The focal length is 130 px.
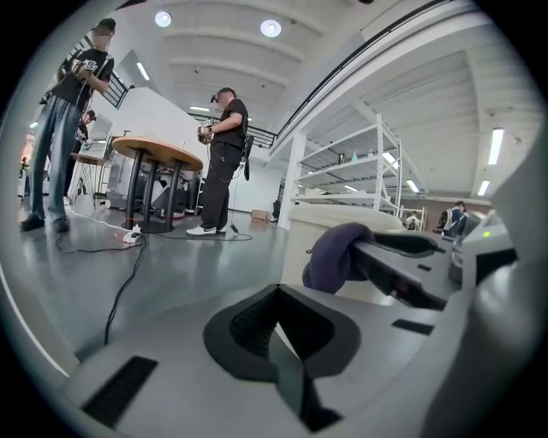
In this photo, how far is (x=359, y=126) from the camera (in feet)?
7.210

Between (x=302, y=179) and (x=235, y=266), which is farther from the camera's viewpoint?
(x=302, y=179)

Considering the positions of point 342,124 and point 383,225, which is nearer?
point 383,225

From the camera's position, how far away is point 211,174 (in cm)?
116.7

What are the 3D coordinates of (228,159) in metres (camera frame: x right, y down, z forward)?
(-0.475, -0.607, 1.182)

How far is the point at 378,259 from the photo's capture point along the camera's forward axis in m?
0.093

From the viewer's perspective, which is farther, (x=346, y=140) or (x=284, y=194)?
(x=284, y=194)

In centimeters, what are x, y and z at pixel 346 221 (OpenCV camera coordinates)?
(12.3, 0.2, 20.9)

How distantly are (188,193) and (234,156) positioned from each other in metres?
1.670

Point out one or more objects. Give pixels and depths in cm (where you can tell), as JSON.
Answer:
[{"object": "cloth", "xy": [335, 256], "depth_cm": 12.7}, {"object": "bin", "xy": [295, 236], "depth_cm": 32.6}, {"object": "round table", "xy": [158, 153]}]

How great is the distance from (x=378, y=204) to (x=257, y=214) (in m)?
2.620

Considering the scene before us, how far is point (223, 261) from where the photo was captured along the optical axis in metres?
0.790

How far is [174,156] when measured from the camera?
950mm

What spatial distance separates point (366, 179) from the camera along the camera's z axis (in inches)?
69.72

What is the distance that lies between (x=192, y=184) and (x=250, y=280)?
2.467 meters

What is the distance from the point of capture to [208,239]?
113.3 cm

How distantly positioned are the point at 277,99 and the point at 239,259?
6866mm

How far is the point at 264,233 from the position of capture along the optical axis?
201.4cm
